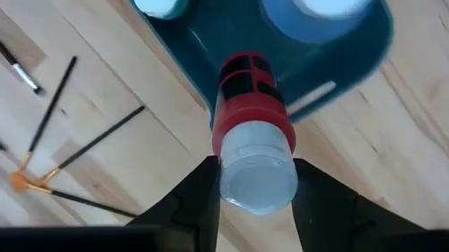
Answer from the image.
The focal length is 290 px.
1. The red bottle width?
3.2 cm
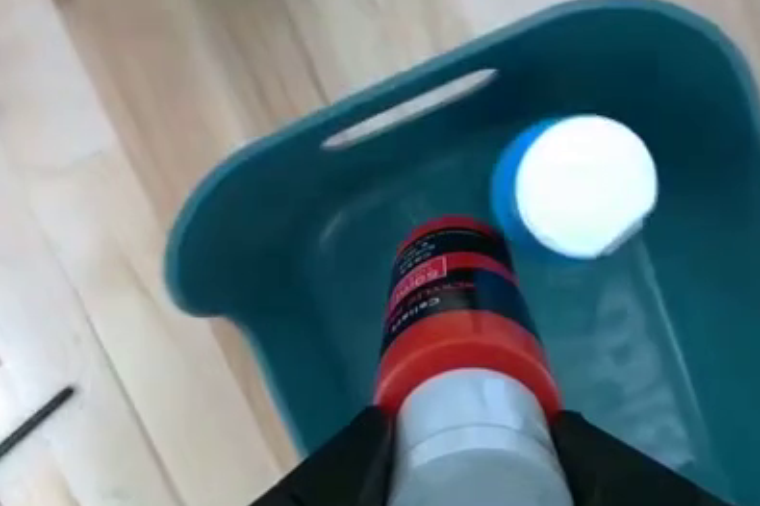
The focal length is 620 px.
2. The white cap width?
2.5 cm
